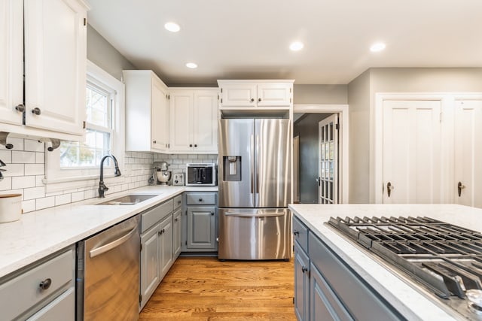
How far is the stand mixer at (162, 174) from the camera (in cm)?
313.7
